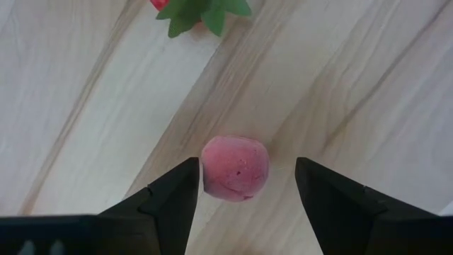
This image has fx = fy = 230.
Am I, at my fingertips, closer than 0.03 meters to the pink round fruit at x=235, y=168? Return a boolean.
true
